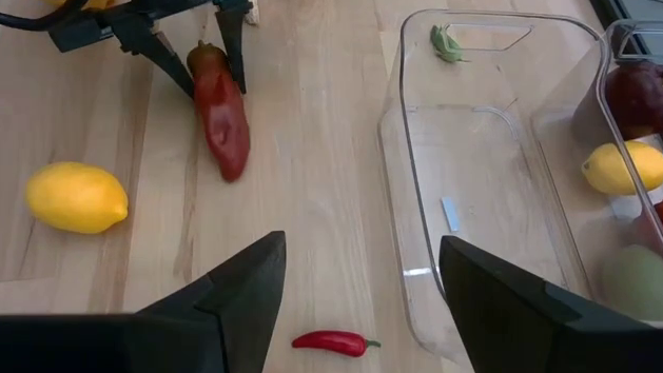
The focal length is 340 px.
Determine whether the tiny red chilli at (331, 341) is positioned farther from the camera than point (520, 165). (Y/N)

N

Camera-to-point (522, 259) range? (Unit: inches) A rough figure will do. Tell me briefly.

It's about 12 in away.

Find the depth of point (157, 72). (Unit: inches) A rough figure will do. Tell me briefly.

Maybe 13 in.

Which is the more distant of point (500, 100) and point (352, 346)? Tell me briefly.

Point (500, 100).

